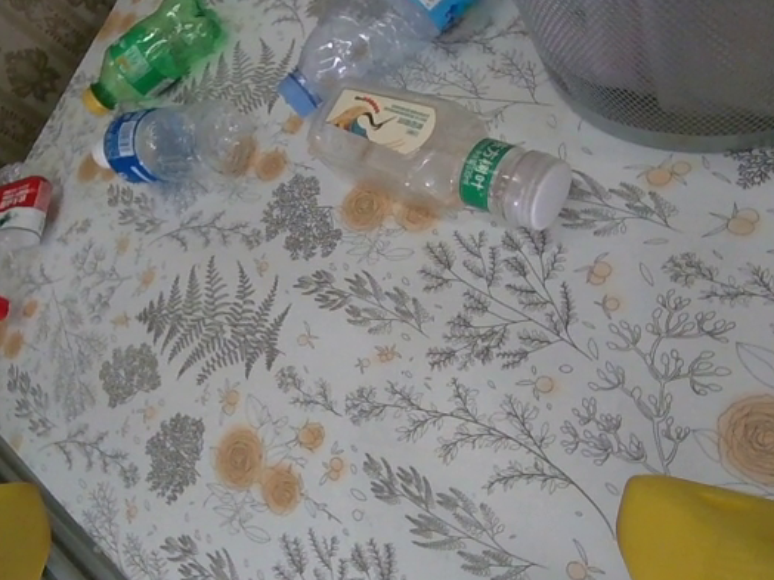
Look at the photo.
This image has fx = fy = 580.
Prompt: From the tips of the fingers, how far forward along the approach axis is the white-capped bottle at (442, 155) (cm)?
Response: 25.5 centimetres

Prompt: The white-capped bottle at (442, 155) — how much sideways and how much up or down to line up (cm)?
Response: 6.6 centimetres to the right and 0.3 centimetres up

